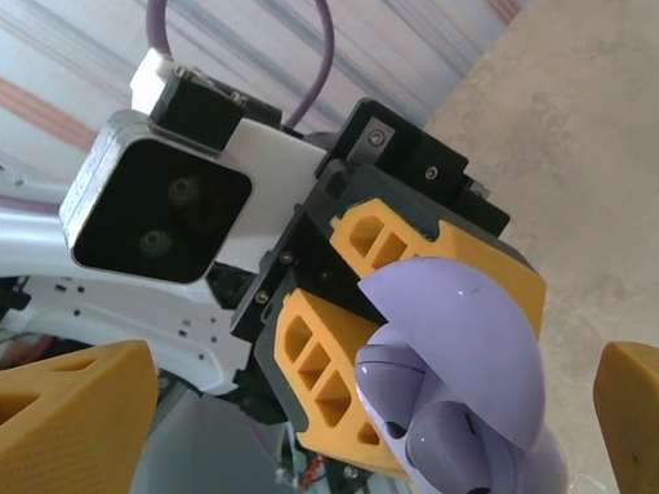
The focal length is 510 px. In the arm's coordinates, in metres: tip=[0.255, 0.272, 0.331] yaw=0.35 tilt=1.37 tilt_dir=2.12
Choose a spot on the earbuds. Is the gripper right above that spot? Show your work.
Earbuds: pixel (406, 372)
Spot straight below the gripper: (395, 381)
Gap right in the picture ≈ 0.002 m
Gap up in the picture ≈ 0.002 m
Picture right, in the arm's axes = (cos(yaw), sin(yaw)) = (cos(0.35), sin(0.35)) = (0.939, 0.343)
Picture up, in the arm's axes = (-sin(yaw), cos(yaw)) = (-0.343, 0.939)
Move = gap right · picture right + gap up · picture up = 0.002 · (0.939, 0.343) + 0.002 · (-0.343, 0.939) = (0.001, 0.003) m
Goal = tip + move = (0.255, 0.272) + (0.001, 0.003) = (0.256, 0.275) m
Distance to move = √(0.001² + 0.003²) = 0.003 m
Lined up (within 0.02 m)? 0.003 < 0.02, so yes
